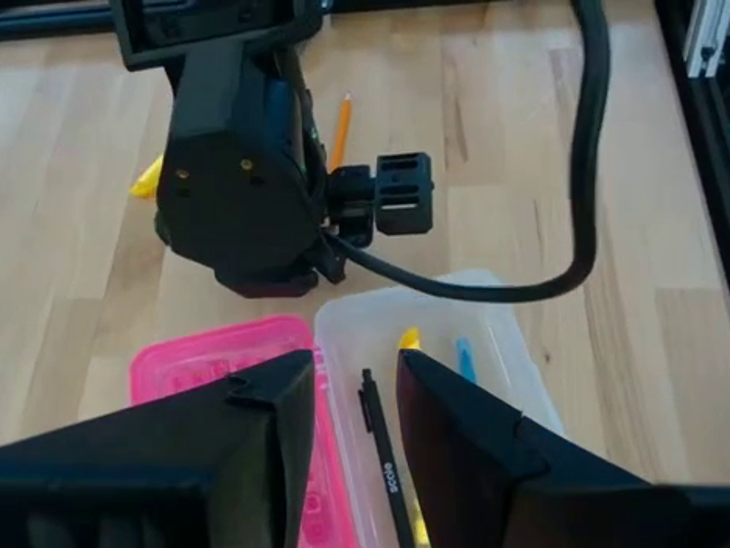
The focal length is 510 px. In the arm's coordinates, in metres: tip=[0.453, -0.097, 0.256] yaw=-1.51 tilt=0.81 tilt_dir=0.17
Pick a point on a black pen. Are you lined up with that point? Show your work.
Black pen: at (382, 453)
Where the gripper would land, going straight down: (355, 478)
Gap right in the image ~ 0.018 m
Gap up in the image ~ 0.015 m
Image right, in the arm's axes = (cos(yaw), sin(yaw)) = (cos(-1.51), sin(-1.51)) = (0.061, -0.998)
Image up, in the arm's axes = (-sin(yaw), cos(yaw)) = (0.998, 0.061)
Move = gap right * image right + gap up * image up = 0.018 * (0.061, -0.998) + 0.015 * (0.998, 0.061) = (0.016, -0.017) m
Target = tip + move = (0.453, -0.097) + (0.016, -0.017) = (0.469, -0.114) m
Distance to move = sqrt(0.016**2 + (-0.017)**2) = 0.023 m
Lined up (within 0.02 m)? 0.023 >= 0.02, so no
